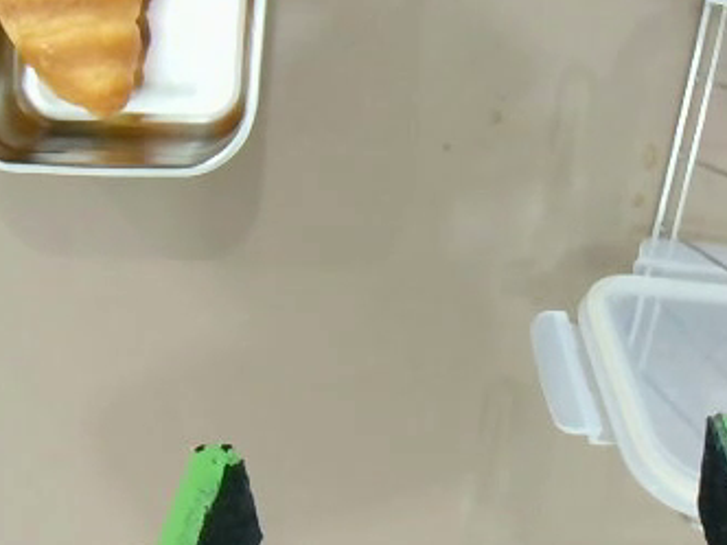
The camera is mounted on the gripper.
* **the surface at (436, 169) depth from viewpoint:** 0.36 metres.
* **the surface at (677, 219) distance to camera:** 0.37 metres.
* **the surface at (228, 200) camera depth:** 0.36 metres.
* **point-to-point distance the surface at (228, 200)–the surface at (701, 200):** 0.23 metres.
* **the surface at (677, 219) ↔ the surface at (476, 60) distance:** 0.13 metres.
* **distance from camera to the surface at (701, 200):** 0.37 metres.
* **the surface at (244, 224) camera depth:** 0.37 metres.
* **estimated depth of the surface at (217, 436):** 0.40 metres.
